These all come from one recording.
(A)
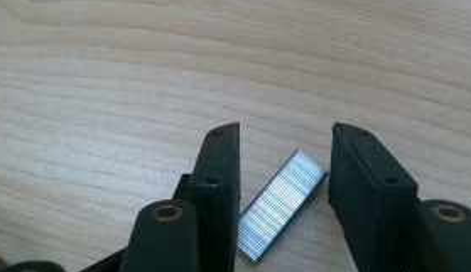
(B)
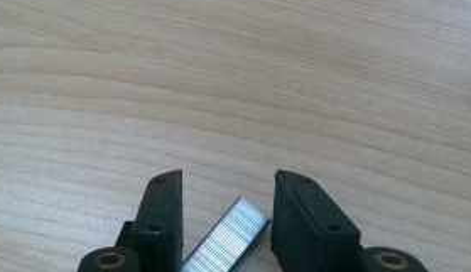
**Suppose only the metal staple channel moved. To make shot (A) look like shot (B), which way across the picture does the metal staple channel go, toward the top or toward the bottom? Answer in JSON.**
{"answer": "toward the bottom"}

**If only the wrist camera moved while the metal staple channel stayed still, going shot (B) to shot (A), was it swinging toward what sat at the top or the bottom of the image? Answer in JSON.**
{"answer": "the bottom"}

